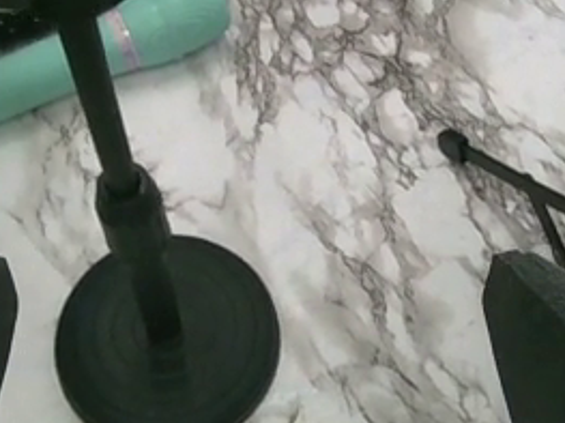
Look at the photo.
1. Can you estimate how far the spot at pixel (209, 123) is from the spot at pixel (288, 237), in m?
Best guess: 0.087 metres.
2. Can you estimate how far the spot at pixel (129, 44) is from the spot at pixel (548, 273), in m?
Best guess: 0.390 metres.
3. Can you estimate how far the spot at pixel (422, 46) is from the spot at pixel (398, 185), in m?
Best guess: 0.104 metres.
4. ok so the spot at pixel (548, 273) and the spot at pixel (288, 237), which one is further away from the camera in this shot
The spot at pixel (288, 237) is further.
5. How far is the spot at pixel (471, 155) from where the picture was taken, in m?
Its depth is about 0.455 metres.
